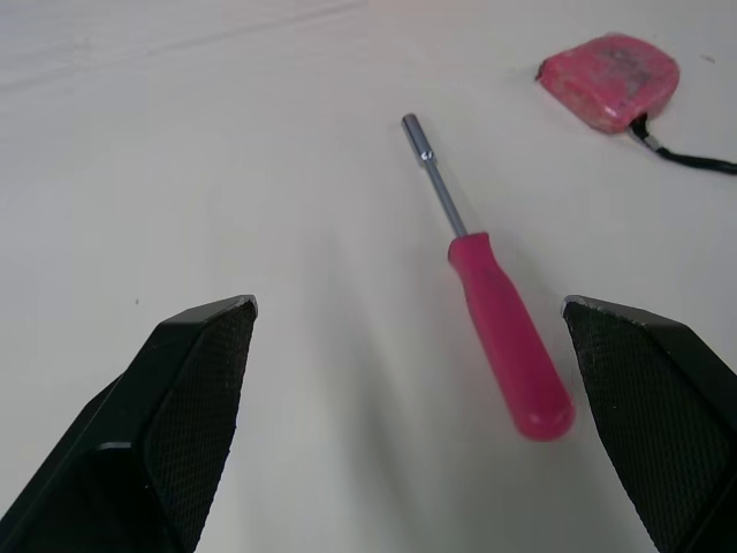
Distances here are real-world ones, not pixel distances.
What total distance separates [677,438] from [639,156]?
0.21m

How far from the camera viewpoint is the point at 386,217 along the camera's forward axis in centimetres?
22.0

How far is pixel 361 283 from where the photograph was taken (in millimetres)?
203

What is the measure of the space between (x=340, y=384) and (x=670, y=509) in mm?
129

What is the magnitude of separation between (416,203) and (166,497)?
0.18 meters

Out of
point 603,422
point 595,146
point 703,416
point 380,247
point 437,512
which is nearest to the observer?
point 703,416

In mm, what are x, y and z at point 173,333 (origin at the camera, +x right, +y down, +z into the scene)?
(-31, 9, 71)

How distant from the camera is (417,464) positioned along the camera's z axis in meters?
0.17

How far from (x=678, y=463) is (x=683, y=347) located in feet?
0.06

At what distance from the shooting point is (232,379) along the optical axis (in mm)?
86

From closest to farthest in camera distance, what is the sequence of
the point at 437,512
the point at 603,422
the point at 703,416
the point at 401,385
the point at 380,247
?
the point at 703,416 → the point at 603,422 → the point at 437,512 → the point at 401,385 → the point at 380,247

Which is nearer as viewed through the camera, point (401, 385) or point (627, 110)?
point (401, 385)

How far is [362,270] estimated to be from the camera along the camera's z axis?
0.21 meters

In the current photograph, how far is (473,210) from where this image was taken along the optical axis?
8.68 inches

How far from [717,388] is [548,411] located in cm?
9.5

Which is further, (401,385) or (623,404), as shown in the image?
(401,385)

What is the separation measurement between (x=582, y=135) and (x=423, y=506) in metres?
0.21

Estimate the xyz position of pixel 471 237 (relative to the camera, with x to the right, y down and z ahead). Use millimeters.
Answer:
(43, -16, 194)

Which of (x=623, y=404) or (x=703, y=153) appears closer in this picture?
(x=623, y=404)

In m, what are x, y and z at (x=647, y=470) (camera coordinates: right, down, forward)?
(0.044, 0.031, 0.071)

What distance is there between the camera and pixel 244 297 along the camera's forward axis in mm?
100

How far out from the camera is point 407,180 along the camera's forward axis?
23.1 cm

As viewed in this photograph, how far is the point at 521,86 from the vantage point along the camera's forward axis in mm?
270
